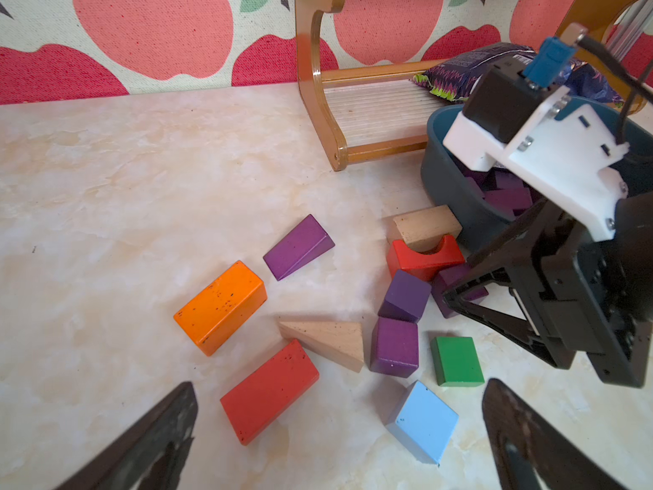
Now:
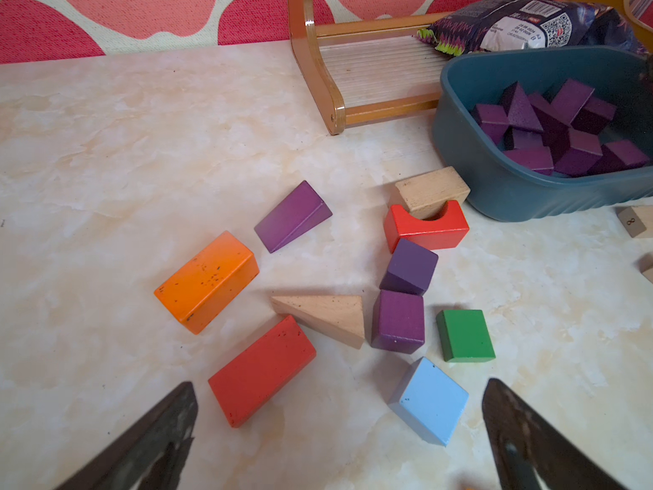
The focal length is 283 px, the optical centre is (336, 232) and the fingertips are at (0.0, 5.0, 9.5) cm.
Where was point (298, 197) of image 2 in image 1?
[304, 230]
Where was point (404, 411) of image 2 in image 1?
[399, 431]
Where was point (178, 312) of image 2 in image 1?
[195, 336]
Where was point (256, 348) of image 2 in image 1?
[264, 370]
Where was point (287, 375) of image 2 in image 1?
[292, 395]
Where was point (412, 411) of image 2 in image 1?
[407, 431]
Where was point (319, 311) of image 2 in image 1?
[322, 336]
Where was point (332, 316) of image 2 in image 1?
[334, 341]
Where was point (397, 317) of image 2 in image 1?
[394, 343]
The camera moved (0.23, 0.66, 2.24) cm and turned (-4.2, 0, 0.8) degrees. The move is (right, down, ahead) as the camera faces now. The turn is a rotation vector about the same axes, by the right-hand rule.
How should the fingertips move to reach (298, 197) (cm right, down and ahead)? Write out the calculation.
In image 1: (304, 230)
Lens distortion: small, but non-square pixels can throw off triangulation
Estimated depth: about 23.6 cm
Right of the camera: about -3.1 cm
Down from the camera: about -2.7 cm
Offset = (right, down, depth) - fingertips = (-3.1, -2.7, 23.6) - (0.0, 5.0, 9.5) = (-3.1, -7.7, 14.1) cm
Would the fingertips close on that exact spot? no
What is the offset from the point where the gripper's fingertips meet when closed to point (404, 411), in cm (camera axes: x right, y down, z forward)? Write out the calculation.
In image 1: (399, 431)
Lens distortion: small, but non-square pixels can throw off triangulation
Estimated depth: about 15.9 cm
Right of the camera: about 3.8 cm
Down from the camera: about 9.5 cm
Offset = (right, down, depth) - fingertips = (3.8, 9.5, 15.9) - (0.0, 5.0, 9.5) = (3.8, 4.5, 6.4) cm
Would the fingertips close on that exact spot? no
